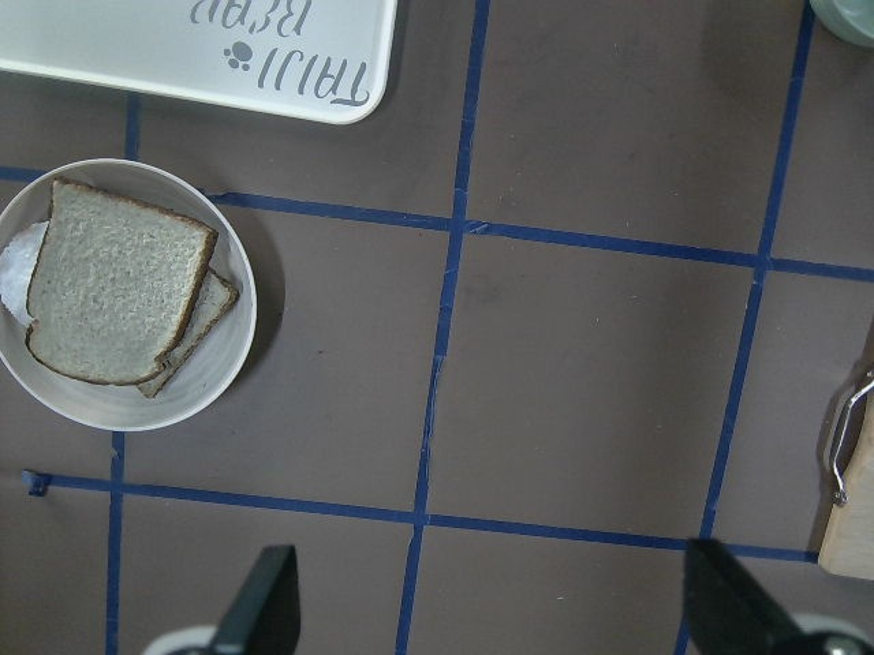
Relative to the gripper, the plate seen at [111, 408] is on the left.
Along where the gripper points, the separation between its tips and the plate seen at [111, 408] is 320 mm.
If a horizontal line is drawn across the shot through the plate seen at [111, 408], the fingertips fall below it.
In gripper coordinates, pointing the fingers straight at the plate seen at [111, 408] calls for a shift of 263 mm to the left and 40 mm down.
